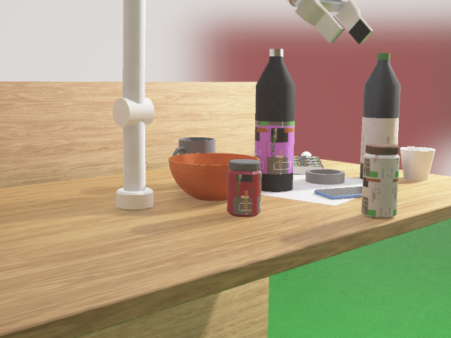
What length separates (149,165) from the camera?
5.521 feet

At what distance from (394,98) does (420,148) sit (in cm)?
18.0

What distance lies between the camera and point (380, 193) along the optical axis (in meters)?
1.060

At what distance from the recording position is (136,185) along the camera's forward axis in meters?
1.123

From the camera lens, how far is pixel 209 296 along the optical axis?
190.7 cm

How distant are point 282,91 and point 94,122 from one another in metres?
0.535

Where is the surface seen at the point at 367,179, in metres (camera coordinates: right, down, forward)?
(0.255, 0.020, 1.072)

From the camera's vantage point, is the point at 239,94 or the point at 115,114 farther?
the point at 239,94

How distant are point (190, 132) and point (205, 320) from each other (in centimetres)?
60.9

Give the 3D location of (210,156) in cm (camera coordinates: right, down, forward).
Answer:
(-3.4, -2.8, 133.5)

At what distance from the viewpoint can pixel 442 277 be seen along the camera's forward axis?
326.2 centimetres

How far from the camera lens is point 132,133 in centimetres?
110.8

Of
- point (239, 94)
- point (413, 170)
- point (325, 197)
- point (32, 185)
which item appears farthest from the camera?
point (239, 94)

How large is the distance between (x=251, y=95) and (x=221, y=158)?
63.7 cm

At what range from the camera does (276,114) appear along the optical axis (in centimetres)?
128.9

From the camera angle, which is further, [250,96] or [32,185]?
[250,96]

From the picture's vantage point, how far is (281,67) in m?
1.295
